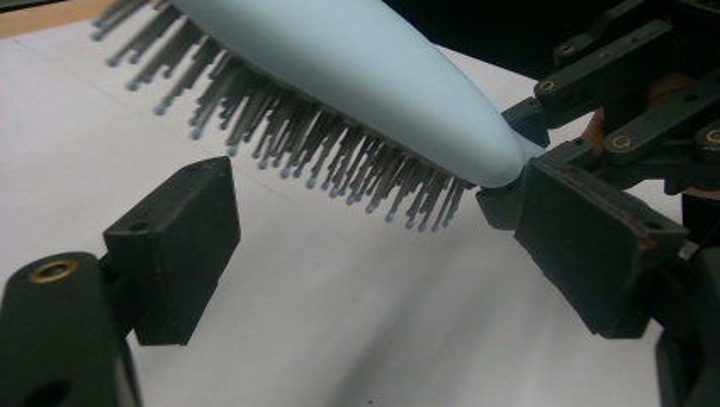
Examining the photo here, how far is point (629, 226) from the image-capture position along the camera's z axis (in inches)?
2.75

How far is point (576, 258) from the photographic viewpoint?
8.3 cm

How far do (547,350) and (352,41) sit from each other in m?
0.17

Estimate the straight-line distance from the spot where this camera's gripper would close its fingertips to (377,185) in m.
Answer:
0.004

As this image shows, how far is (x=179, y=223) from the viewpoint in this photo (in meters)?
0.07

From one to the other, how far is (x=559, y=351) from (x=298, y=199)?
15.8cm

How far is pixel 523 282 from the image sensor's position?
0.663 feet

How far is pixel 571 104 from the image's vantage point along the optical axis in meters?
0.15

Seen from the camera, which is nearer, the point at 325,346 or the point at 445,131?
the point at 445,131

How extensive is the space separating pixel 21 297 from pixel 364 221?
0.17 m

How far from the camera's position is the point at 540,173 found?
3.67 inches

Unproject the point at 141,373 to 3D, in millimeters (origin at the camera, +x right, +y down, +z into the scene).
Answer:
(-85, 66, 142)

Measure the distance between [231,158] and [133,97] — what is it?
0.322 feet

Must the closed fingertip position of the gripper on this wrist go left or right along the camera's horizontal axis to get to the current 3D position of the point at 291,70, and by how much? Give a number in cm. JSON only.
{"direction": "left", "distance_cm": 1.9}

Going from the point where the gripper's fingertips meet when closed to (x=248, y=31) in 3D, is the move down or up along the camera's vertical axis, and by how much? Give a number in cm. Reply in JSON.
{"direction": "up", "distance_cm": 2.8}

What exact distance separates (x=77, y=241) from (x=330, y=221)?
0.12m

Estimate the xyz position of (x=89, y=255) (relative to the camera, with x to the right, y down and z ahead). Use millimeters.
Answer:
(-51, 10, 69)

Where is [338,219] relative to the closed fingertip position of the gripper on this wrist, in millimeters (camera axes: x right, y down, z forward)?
(-17, 14, 105)

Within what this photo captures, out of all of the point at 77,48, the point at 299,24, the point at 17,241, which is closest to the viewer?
the point at 299,24

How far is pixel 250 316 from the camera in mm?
165

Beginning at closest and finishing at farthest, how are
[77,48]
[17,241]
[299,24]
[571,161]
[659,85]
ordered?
1. [299,24]
2. [571,161]
3. [659,85]
4. [17,241]
5. [77,48]

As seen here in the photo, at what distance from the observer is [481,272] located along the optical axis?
0.663 ft

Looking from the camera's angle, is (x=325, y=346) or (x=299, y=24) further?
(x=325, y=346)

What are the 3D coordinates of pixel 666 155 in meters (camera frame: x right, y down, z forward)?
(0.094, -0.015, 0.112)

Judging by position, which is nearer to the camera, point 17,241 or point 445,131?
point 445,131

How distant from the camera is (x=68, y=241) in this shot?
0.18m

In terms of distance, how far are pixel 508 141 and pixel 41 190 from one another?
0.754ft
